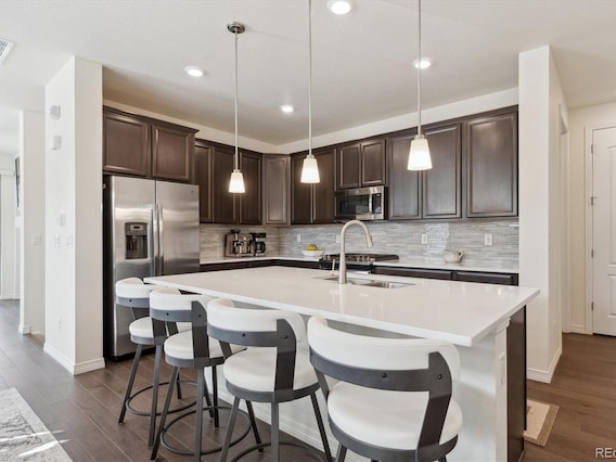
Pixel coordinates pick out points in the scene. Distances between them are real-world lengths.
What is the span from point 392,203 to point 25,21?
3646 mm

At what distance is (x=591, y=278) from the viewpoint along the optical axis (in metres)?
4.28

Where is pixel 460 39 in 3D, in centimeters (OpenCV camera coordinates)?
(117, -147, 282)

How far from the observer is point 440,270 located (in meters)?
3.73

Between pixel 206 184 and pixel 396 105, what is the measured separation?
2.55 m

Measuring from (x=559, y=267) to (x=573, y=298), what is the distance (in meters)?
1.37

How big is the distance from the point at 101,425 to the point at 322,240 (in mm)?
3737

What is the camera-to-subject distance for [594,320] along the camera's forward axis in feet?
14.0

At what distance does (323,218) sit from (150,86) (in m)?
2.60

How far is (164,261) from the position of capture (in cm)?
383

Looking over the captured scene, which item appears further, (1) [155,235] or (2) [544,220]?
(1) [155,235]

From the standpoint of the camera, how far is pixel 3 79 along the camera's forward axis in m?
3.66

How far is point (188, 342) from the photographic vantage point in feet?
6.65

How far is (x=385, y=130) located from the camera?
489 cm

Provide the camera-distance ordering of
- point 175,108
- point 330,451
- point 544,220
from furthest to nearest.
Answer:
point 175,108, point 544,220, point 330,451

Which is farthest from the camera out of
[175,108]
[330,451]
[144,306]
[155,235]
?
[175,108]

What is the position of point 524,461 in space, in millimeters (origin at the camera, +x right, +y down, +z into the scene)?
(1137, 1210, 1913)

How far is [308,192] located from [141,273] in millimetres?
2514

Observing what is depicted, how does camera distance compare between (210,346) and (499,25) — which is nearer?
(210,346)

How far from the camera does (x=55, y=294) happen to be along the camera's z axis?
3613 millimetres

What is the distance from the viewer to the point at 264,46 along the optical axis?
9.71 ft

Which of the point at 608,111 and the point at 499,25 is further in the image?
the point at 608,111

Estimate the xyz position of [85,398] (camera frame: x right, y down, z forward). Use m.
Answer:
(-1.61, 1.21, 2.74)
